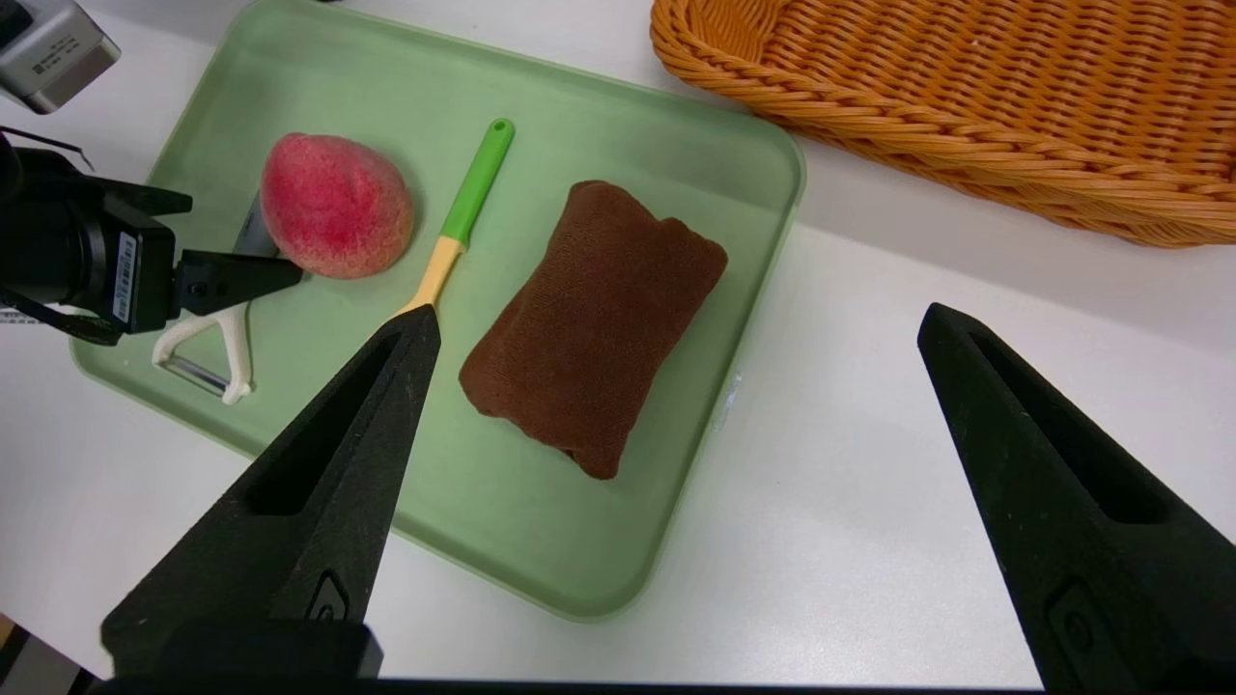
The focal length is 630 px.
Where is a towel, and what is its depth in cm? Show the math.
Pixel: (568, 355)
Edges: (530, 436), (656, 218)
Span in the image = √((656 − 530)² + (436 − 218)²) = 252 px
True span ≈ 11.0 cm
Distance from the camera = focal length × true span / span in the image = 630 × 11.0 / 252 = 27.5 cm
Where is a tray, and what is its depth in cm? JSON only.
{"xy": [320, 69], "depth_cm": 40.0}
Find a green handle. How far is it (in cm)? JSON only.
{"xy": [487, 162], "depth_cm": 35.3}
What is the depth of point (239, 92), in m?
0.407
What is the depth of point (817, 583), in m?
0.288
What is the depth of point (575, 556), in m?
0.308
